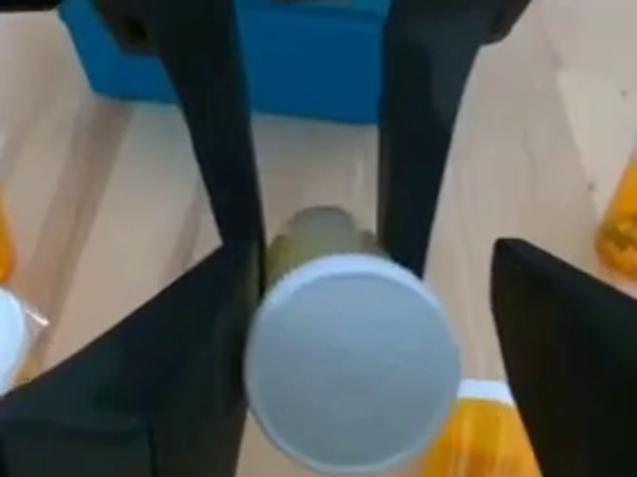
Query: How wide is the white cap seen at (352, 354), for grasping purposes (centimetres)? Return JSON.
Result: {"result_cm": 2.6}
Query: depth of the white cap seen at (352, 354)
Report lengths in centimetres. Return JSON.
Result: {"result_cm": 8.7}
